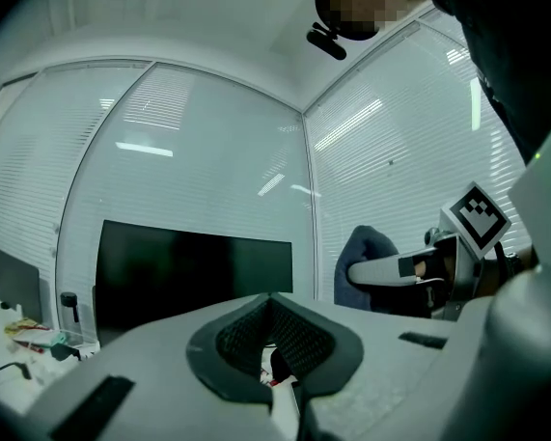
A straight line from the cloth seen at (368,242) to the surface at (387,243) would be 2.4 cm long.
A straight line from the monitor seen at (192,277) to the surface at (154,272) would be 10.5 cm long.
A straight line from the surface at (233,149) to the surface at (255,302) would be 81.8 cm long.
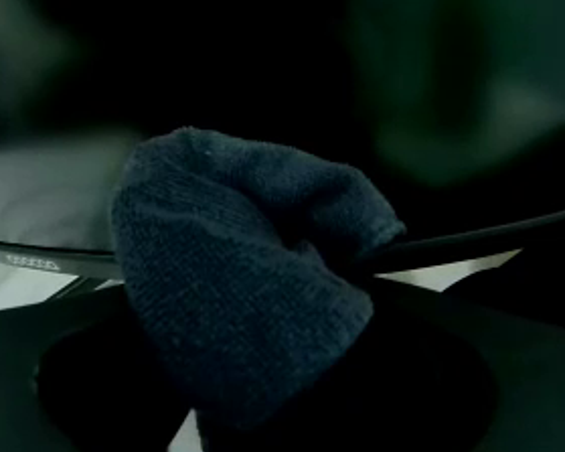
A straight line from the surface at (169,256) to the surface at (470,151) would be 10.4 cm long.
A straight line from the dark knitted cloth seen at (227,274) to the surface at (191,335) would be 2.0 cm long.
A straight line from the surface at (470,142) to the surface at (211,256) would be 9.2 cm long.
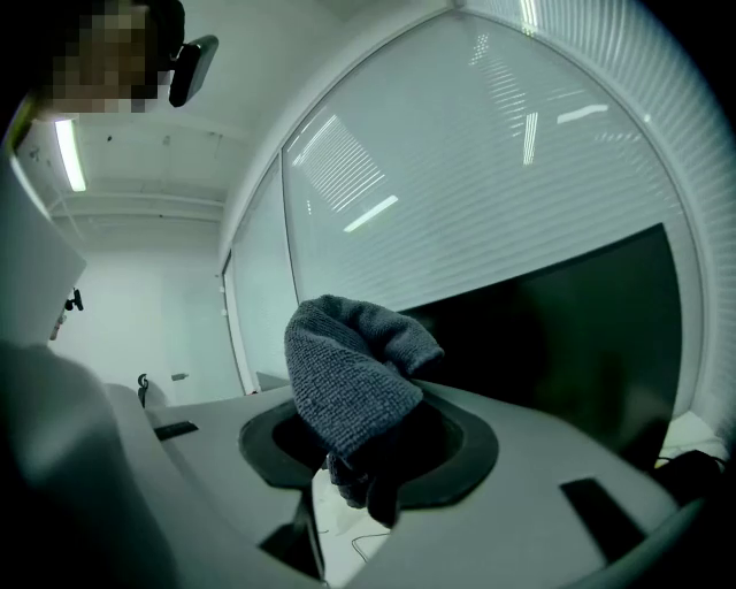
A straight line from the surface at (370,236) to the cloth seen at (352,387) would be 50.5 cm long.
A straight line from the surface at (315,207) to the surface at (286,150) would be 65.8 cm long.
A straight line from the surface at (378,214) to the surface at (227,166) would be 281.6 cm long.
